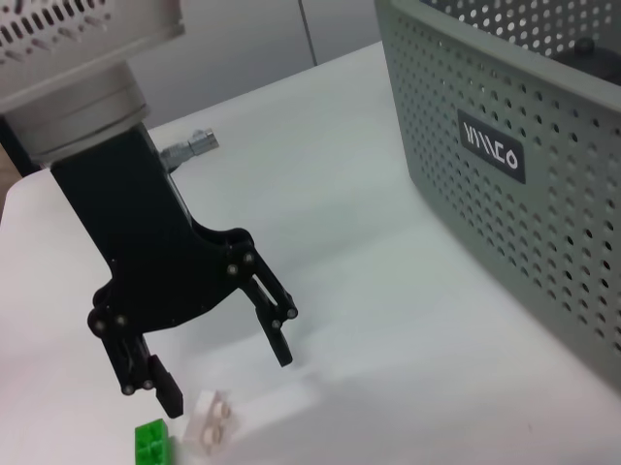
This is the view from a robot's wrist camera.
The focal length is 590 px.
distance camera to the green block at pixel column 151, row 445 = 318 millimeters
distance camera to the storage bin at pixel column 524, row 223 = 294 millimeters
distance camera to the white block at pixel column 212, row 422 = 323 millimeters
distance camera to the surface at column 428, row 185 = 412 millimeters
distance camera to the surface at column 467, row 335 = 338 millimeters
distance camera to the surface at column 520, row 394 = 301 millimeters
